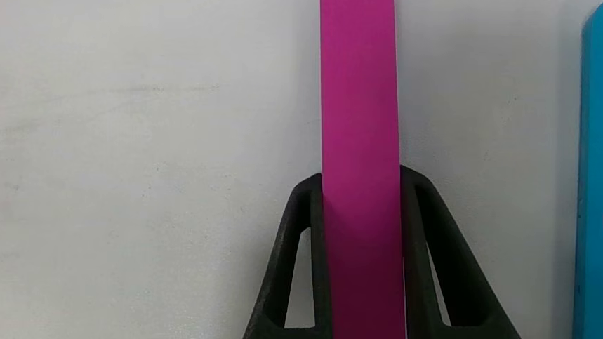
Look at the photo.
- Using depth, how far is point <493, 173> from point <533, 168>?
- 1 centimeter
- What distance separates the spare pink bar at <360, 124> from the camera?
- It's about 12 centimeters away.
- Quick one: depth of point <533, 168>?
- It's roughly 12 centimeters from the lens.
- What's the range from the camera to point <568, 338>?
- 11 centimeters or so.
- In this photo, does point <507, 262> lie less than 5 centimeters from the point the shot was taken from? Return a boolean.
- false
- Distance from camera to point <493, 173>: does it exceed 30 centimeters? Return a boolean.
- false
